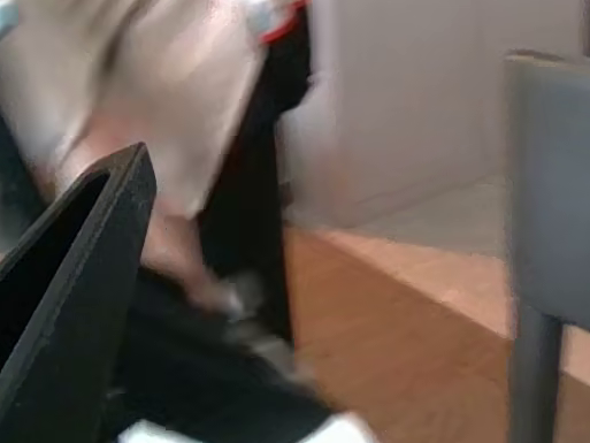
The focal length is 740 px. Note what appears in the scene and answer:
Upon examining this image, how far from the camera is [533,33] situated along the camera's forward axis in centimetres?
228.3

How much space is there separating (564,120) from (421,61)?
1.55 m

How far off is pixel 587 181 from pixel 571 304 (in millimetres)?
127

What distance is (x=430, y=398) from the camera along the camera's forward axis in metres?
1.43

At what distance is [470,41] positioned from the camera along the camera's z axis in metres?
2.16

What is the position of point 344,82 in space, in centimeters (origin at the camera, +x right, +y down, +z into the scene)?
(13.6, -37.4, 198.7)

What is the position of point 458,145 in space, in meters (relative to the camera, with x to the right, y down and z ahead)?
(0.507, -0.235, 2.256)

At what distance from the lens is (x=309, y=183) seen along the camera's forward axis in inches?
84.94

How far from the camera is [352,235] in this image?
6.885 ft

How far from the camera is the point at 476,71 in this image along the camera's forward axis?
2.20 m

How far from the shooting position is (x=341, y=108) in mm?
2004

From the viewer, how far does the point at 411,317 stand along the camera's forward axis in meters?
1.69

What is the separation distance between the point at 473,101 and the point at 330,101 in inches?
20.16

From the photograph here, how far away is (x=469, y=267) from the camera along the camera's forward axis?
6.062ft

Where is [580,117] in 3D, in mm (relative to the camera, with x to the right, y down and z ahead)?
(232, -84, 578)

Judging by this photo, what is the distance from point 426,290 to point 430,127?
0.61 metres
